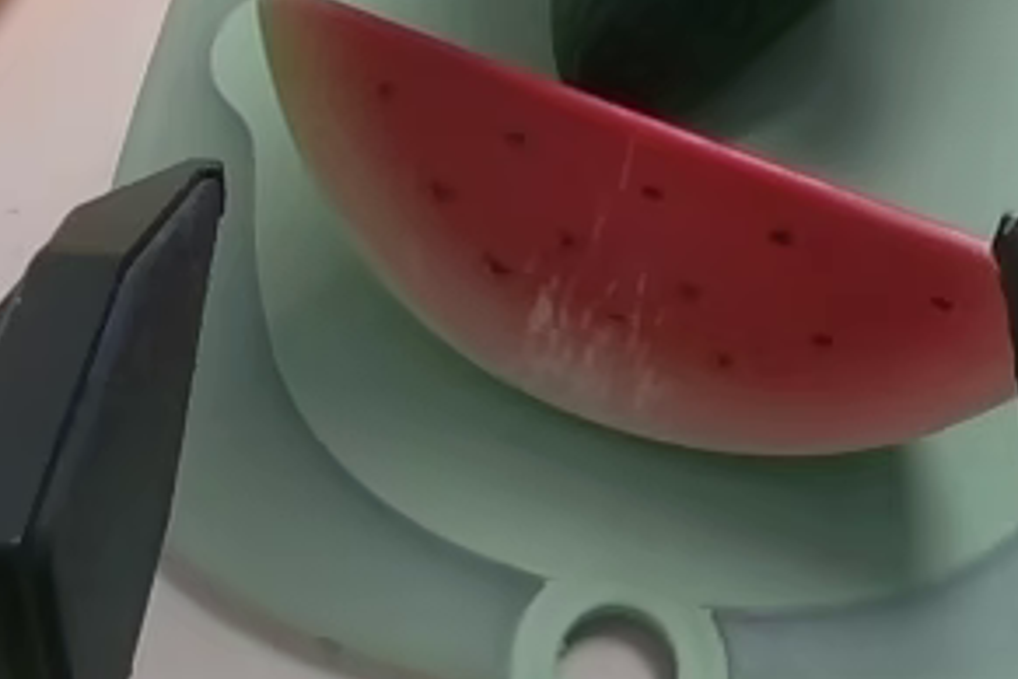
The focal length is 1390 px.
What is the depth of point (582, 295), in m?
0.212
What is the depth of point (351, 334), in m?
0.250
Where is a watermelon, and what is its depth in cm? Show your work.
Pixel: (694, 295)
Endpoints: (299, 149), (991, 405)
Size in pixels = √((991 − 299)² + (405 − 149)²) = 738 px
True size ≈ 11.0 cm
Depth = focal length × true size ÷ size in pixels = 1390 × 11.0 ÷ 738 = 20.7 cm
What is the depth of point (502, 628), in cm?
22.1
